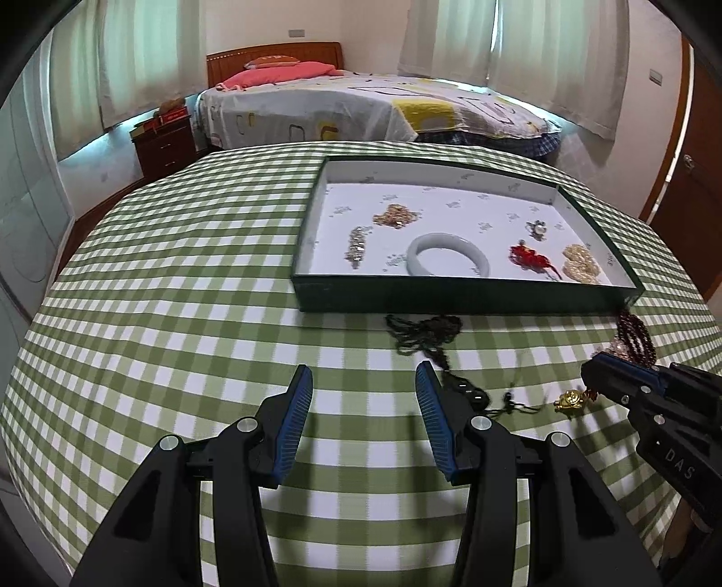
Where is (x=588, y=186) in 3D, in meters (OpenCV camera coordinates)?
(1.412, -0.731, 1.197)

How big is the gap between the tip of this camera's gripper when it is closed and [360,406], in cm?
2.7

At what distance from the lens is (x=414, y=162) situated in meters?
0.302

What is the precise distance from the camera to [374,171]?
1.012ft

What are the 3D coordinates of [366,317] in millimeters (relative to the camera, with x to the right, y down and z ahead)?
(1, 10, 186)

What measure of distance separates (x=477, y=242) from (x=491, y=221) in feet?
0.179

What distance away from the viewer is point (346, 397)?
0.148 m

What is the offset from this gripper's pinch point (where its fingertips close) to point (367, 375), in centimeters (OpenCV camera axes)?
(0.2, 0.8, 2.7)

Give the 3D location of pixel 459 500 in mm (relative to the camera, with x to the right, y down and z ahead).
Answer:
(48, 101, 108)

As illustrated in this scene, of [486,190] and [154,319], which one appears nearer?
[154,319]

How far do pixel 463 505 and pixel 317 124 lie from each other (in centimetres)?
86.8

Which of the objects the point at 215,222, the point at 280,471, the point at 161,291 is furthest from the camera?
the point at 215,222

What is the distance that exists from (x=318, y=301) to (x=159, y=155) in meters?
2.107

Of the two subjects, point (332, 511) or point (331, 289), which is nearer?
point (332, 511)

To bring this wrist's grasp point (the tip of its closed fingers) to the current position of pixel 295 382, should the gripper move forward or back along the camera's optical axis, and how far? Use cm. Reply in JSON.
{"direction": "back", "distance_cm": 2.7}

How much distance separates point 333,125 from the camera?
0.640m

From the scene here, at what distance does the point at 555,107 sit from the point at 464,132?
1.116 metres

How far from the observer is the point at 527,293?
17.0 centimetres

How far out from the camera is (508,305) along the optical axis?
0.181 m

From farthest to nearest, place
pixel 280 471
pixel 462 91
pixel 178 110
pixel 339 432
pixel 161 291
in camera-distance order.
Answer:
pixel 178 110, pixel 462 91, pixel 161 291, pixel 339 432, pixel 280 471

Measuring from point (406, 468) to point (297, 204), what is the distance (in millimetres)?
268

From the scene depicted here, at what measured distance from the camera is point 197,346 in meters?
0.163

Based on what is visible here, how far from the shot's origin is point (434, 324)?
17.3 cm

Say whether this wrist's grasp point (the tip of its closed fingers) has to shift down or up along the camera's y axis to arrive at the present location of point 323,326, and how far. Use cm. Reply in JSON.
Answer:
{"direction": "up", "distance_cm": 1.9}

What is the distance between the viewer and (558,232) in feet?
0.901

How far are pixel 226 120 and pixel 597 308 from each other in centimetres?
170.7

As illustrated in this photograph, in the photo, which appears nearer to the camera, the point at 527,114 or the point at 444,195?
the point at 444,195
